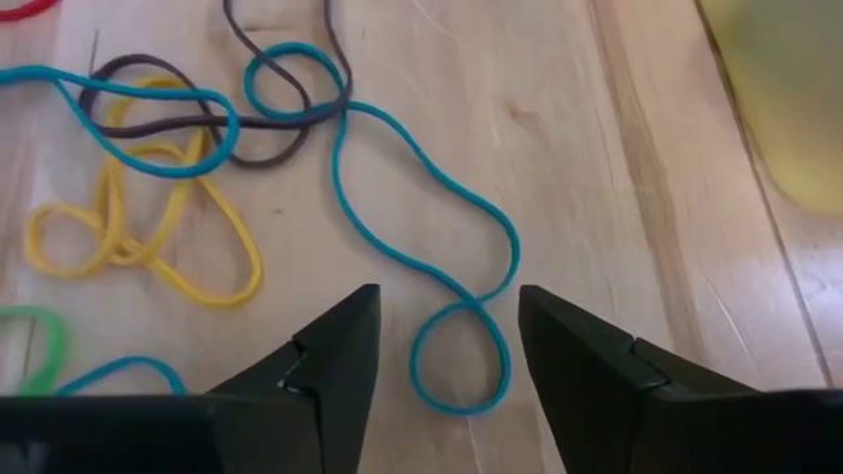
The yellow bin at x=777, y=34 — left of the gripper or not?
=> No.
From the tips of the fingers, how far forward along the approach axis is the yellow bin at x=777, y=34 in mm? Just the number.
=> 49
